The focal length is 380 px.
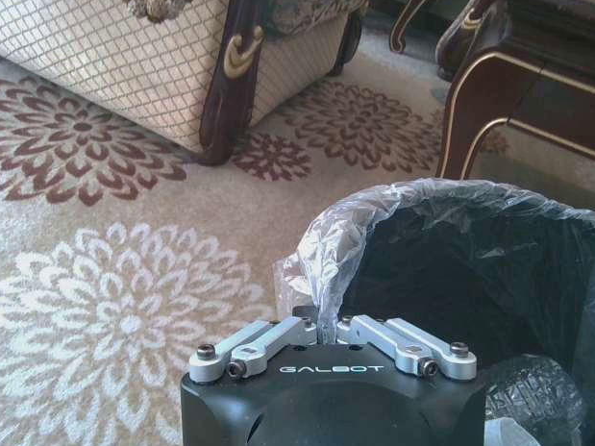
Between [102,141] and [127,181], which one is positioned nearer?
[127,181]

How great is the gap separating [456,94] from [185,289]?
606 mm

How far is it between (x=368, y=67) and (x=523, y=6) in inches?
45.52

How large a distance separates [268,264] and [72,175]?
452 millimetres

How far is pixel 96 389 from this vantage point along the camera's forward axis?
505 millimetres

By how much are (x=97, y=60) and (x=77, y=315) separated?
54.6 cm

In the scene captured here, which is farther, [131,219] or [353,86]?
[353,86]

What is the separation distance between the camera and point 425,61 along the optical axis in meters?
1.932

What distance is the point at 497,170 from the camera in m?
1.230

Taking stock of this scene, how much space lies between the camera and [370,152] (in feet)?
3.706

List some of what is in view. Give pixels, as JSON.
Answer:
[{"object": "black trash bin", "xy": [471, 260]}]

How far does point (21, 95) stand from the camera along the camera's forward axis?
37.08 inches

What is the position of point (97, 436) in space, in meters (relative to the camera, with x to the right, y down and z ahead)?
(-0.248, 0.266, 0.466)

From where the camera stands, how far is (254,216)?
81.6 cm

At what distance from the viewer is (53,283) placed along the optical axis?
1.972ft

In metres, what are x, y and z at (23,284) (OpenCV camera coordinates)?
(-0.427, 0.097, 0.587)

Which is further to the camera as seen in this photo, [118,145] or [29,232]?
[118,145]

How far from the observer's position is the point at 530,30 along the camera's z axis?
0.597m
